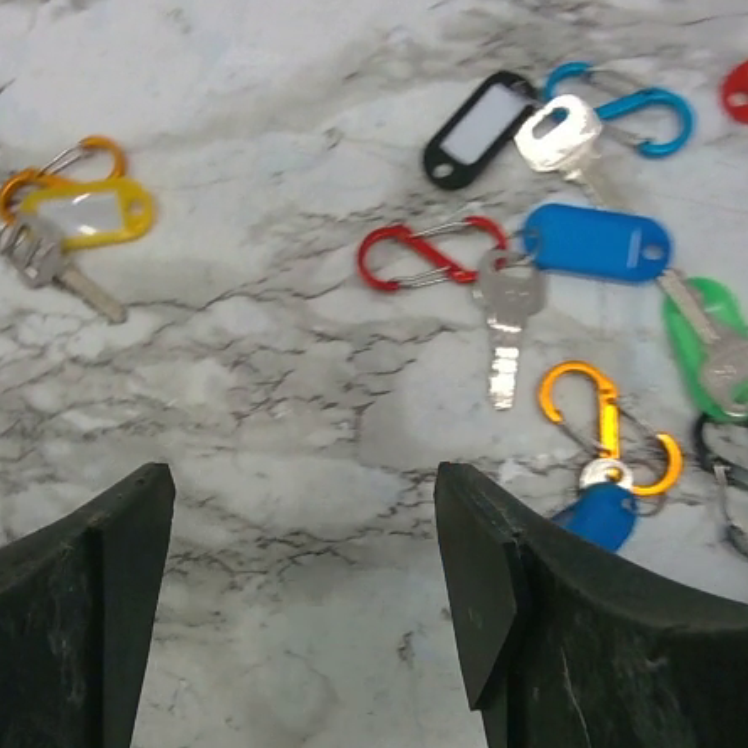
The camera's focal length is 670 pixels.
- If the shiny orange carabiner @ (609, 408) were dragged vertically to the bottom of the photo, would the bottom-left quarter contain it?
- no
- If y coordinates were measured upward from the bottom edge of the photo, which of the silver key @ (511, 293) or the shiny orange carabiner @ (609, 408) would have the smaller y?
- the shiny orange carabiner
